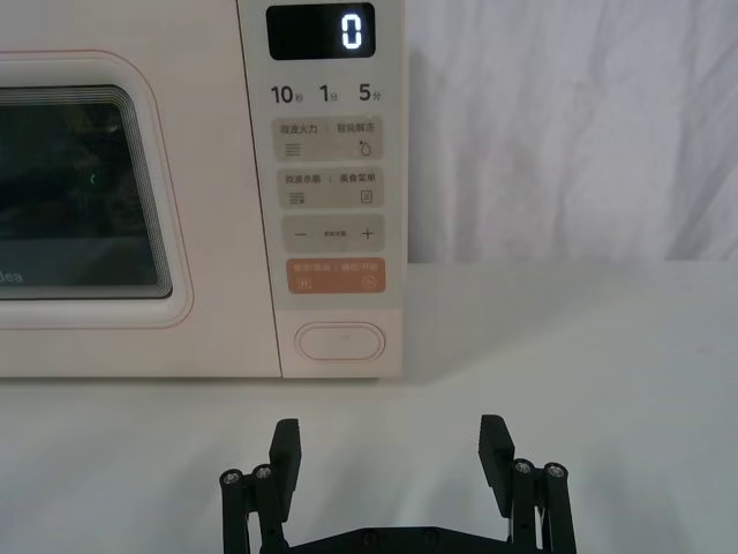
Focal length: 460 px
Of point column 449, row 186 and the orange key near column 336, row 277, the camera is closer to the orange key near column 336, row 277.
Of point column 459, row 130 and point column 428, row 383, the camera is closer to point column 428, row 383.
Of the pill-shaped button near column 340, row 343 and point column 336, row 494, the camera is closer to point column 336, row 494.
